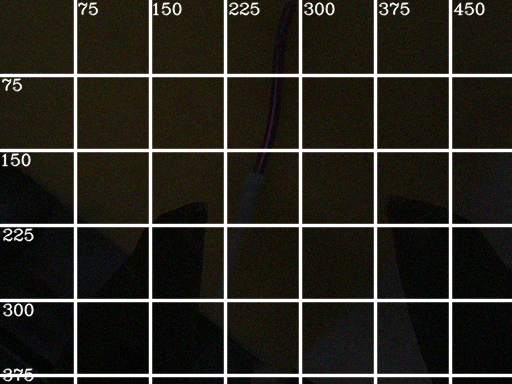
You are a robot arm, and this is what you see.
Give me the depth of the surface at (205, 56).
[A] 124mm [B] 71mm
A

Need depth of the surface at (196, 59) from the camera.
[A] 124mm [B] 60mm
A

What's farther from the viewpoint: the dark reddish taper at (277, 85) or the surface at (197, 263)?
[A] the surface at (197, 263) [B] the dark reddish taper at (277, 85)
B

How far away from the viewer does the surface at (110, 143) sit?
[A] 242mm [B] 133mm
B

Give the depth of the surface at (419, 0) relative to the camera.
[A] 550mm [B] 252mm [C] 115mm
C

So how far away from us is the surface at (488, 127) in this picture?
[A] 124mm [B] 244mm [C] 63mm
A

